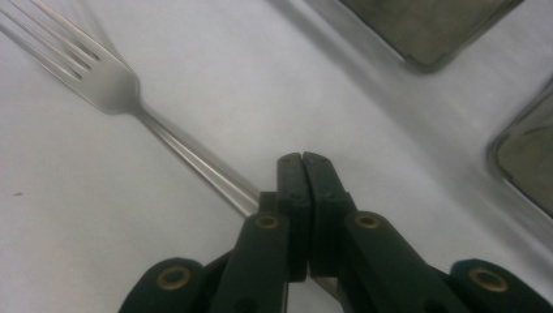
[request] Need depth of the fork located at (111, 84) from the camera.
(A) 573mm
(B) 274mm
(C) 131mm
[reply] C
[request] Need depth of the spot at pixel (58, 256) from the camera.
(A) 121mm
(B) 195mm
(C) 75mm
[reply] A
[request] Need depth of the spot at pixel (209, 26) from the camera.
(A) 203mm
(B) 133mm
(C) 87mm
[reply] B
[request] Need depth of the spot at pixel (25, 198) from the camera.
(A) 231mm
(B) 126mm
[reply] B
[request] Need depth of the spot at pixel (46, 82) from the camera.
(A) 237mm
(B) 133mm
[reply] B
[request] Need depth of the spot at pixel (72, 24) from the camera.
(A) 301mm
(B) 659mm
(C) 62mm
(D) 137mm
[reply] D
